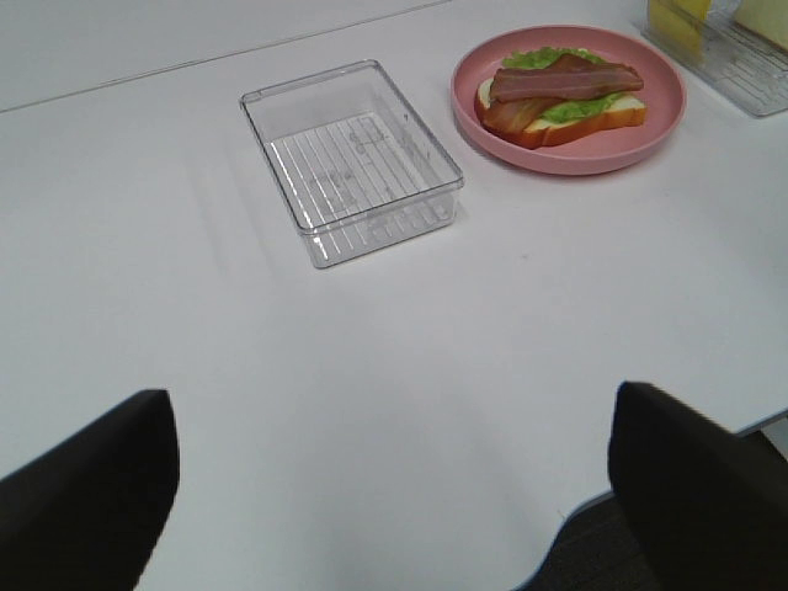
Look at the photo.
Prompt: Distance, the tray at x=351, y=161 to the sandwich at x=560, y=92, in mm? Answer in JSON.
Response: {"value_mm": 198}

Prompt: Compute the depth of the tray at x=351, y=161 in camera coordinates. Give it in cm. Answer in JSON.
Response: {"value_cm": 55.3}

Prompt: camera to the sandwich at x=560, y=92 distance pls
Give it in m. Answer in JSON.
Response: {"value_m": 0.547}

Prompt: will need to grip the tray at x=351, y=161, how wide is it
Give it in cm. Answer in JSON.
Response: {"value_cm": 13.6}

